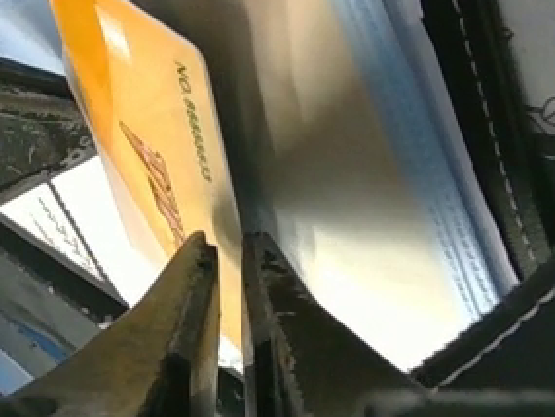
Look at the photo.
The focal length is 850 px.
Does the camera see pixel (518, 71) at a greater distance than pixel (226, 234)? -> Nope
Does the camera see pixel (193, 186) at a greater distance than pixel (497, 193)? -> Yep
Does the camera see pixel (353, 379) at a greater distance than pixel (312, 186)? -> Nope
